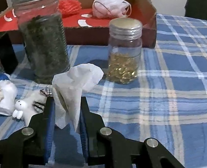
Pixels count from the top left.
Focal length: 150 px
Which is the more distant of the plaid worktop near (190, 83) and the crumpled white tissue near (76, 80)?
The plaid worktop.
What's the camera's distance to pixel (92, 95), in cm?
18.9 centimeters.
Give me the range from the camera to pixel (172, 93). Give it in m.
0.189 meters.
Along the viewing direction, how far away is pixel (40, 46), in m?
0.163 meters.
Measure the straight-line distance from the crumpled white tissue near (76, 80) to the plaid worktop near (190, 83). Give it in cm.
17.5 centimeters.
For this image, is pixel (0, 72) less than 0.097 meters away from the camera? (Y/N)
N.
